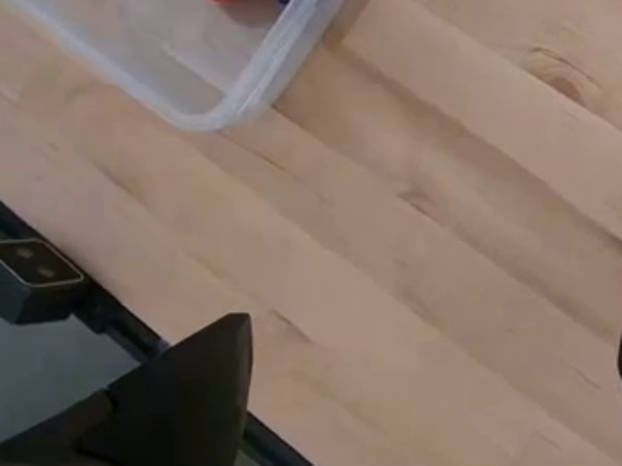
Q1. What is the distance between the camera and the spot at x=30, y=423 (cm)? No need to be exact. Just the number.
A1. 142

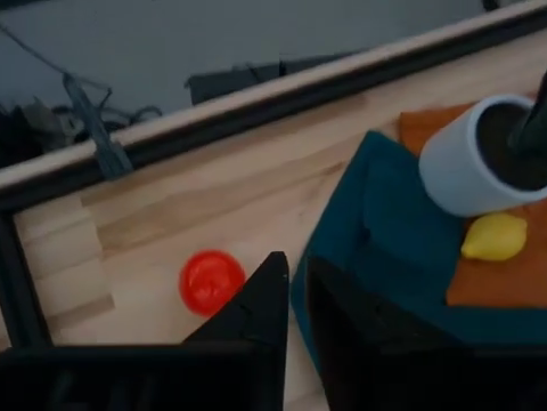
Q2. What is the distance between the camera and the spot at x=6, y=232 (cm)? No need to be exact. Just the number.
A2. 29

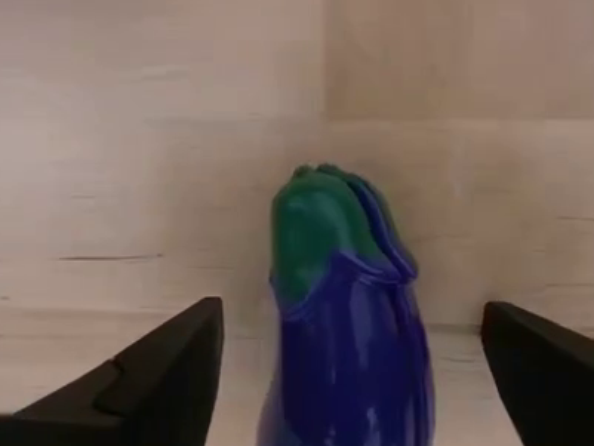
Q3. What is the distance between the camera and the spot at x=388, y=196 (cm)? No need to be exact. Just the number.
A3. 10

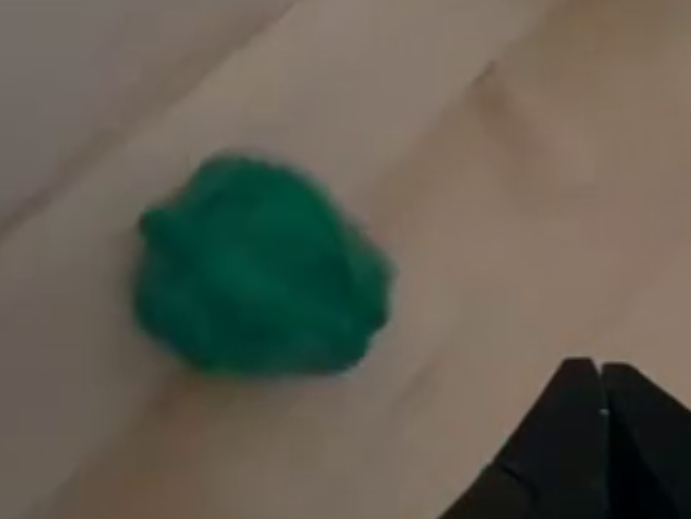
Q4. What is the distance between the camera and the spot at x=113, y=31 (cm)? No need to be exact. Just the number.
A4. 21

